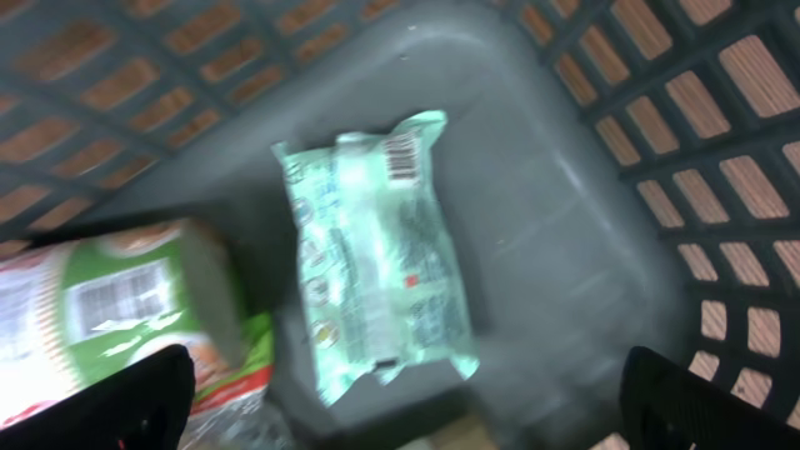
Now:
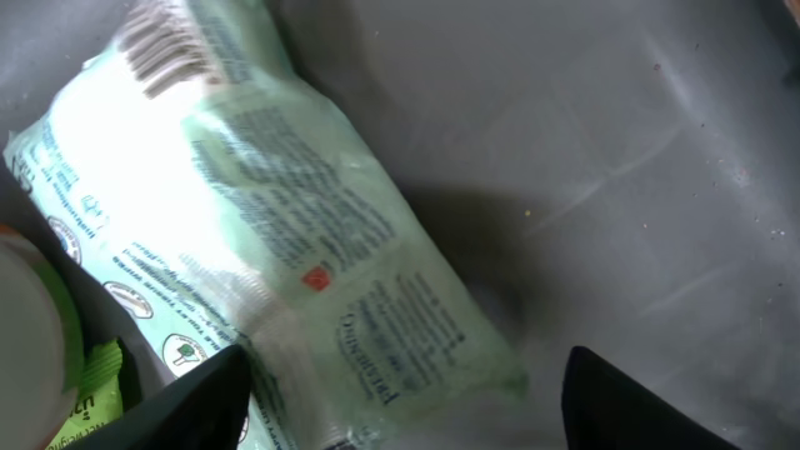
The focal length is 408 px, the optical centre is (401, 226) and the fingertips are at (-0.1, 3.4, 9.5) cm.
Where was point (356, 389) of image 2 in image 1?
[411, 337]
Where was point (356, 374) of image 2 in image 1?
[413, 330]
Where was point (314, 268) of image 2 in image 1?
[412, 275]
